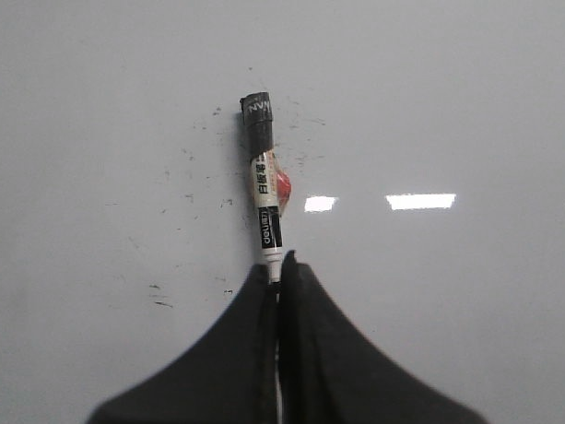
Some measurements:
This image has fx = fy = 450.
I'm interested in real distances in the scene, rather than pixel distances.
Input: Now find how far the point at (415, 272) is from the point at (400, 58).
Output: 16.3 cm
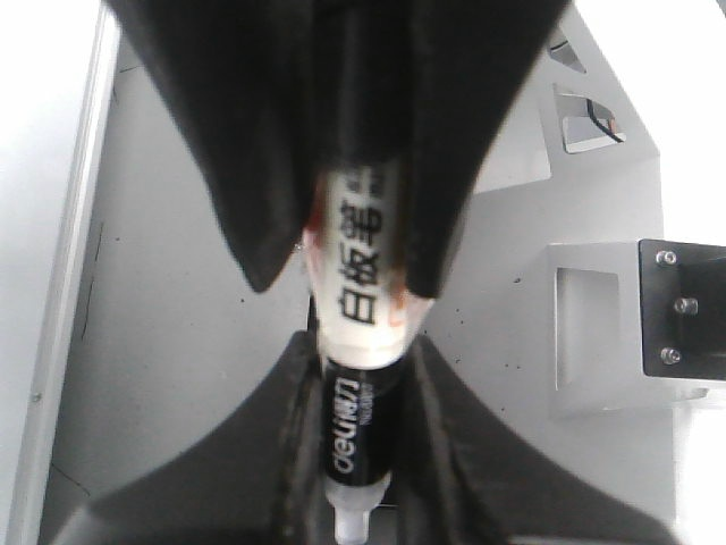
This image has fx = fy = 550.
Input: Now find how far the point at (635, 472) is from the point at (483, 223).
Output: 28.0 cm
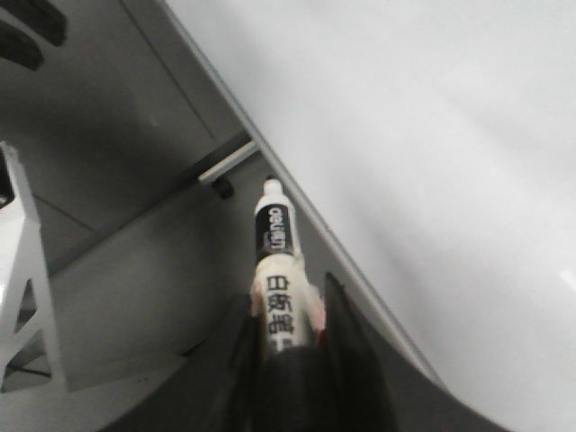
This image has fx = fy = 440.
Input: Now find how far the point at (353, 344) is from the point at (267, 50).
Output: 42.3 cm
